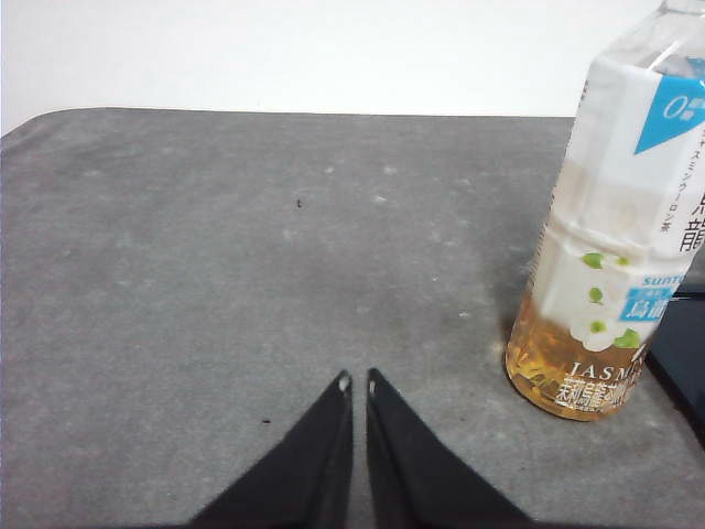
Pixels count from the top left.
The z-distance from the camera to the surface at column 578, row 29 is 64.8 cm.
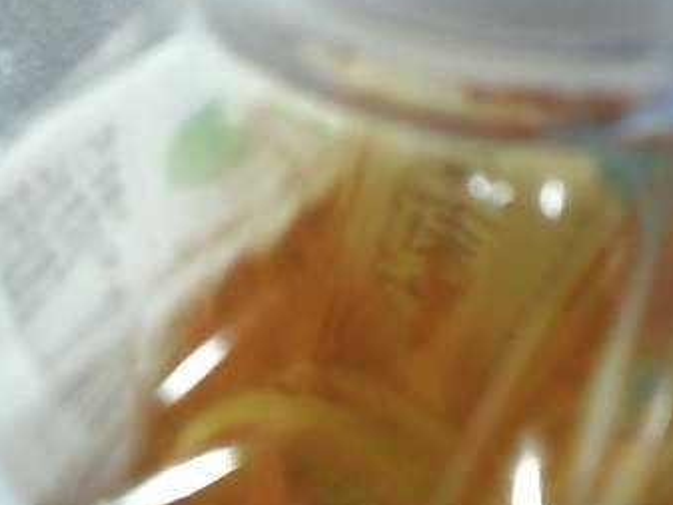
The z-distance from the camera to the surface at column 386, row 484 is 15.6 cm.
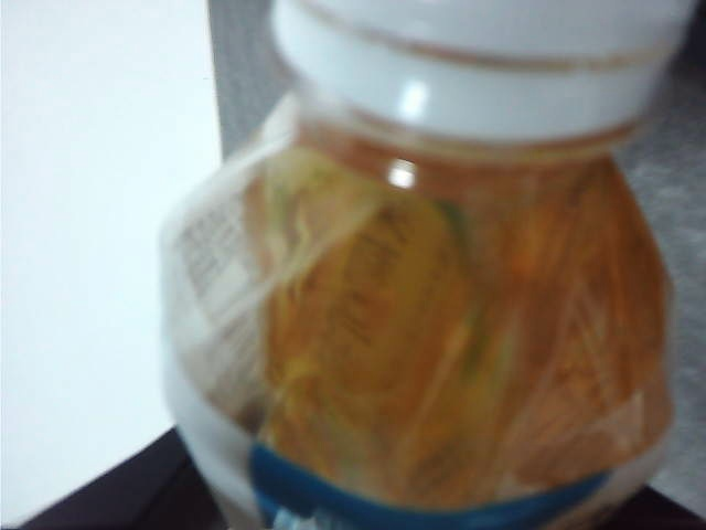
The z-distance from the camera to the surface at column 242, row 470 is 10.2 cm.
